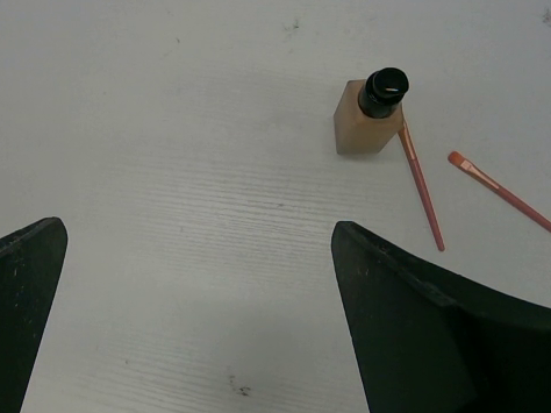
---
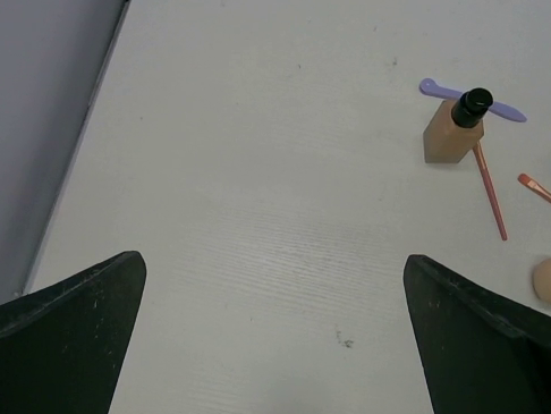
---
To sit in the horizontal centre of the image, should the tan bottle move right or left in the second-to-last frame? left
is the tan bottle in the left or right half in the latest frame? right
